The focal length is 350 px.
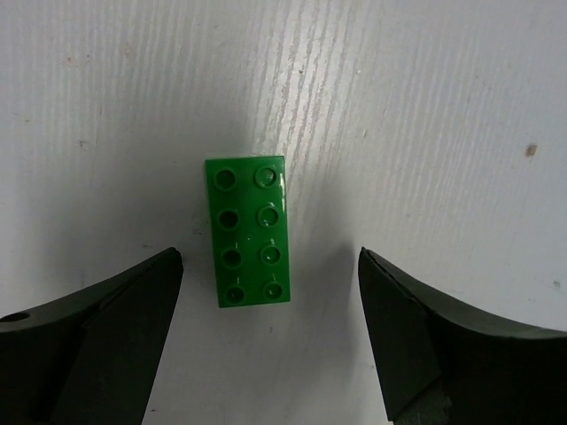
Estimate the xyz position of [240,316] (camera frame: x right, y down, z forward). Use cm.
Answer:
(-2.0, 4.6, 16.1)

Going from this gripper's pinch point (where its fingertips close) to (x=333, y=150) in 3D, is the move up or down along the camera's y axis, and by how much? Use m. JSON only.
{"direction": "up", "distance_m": 0.046}

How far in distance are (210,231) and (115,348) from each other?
67 mm

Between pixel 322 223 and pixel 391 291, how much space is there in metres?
0.06

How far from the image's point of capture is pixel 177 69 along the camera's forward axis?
13.5 cm

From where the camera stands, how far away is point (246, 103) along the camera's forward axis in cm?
14.1

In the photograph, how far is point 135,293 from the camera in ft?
0.34

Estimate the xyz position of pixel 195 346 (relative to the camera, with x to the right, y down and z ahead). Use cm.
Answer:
(-4.1, 6.0, 16.1)

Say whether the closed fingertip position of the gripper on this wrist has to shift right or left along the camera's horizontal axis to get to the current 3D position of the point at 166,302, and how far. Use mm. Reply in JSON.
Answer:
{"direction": "left", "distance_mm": 38}

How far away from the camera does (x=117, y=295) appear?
0.303ft

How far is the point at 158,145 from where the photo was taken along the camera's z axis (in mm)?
140

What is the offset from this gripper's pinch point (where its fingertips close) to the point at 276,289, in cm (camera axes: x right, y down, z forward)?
(0.3, 1.4, -0.1)

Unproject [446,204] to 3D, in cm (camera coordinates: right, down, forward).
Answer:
(7.6, -0.6, 16.1)

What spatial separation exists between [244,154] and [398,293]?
0.08 metres

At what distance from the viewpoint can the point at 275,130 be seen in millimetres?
145

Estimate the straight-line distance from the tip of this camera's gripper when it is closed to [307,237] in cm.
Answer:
2.0

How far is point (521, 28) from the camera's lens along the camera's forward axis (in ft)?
0.48

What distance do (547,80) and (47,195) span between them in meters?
0.22

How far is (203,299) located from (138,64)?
10.1 centimetres

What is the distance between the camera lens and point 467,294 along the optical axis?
0.569ft

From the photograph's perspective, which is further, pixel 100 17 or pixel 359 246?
pixel 359 246

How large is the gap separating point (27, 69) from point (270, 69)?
0.09 m

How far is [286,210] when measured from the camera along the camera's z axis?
5.68 inches

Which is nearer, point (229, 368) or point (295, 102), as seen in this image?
point (295, 102)
